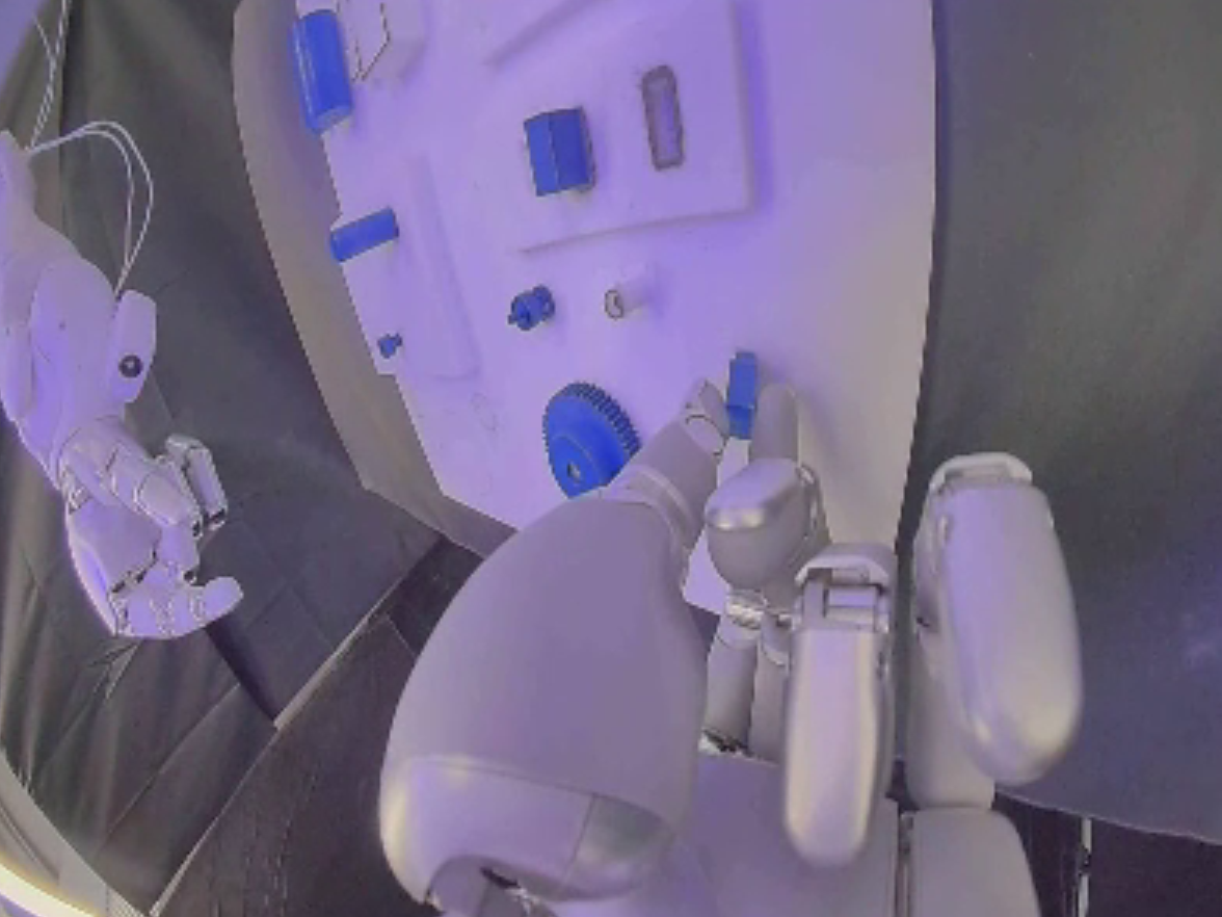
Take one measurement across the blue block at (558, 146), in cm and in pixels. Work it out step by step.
True size ≈ 2.1 cm
Edge pixels: (553, 114), (565, 188)
Size in the image = √((565 − 553)² + (188 − 114)²) = 75 px
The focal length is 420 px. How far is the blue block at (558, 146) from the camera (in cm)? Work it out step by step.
Depth = focal length × true size ÷ size in the image = 420 × 2.1 ÷ 75 = 11.8 cm
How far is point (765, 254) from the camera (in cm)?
12.2
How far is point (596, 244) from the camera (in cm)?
15.4
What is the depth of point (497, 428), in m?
0.268
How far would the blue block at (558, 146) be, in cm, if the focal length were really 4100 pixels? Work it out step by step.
Depth = focal length × true size ÷ size in the image = 4100 × 2.1 ÷ 75 = 114.8 cm
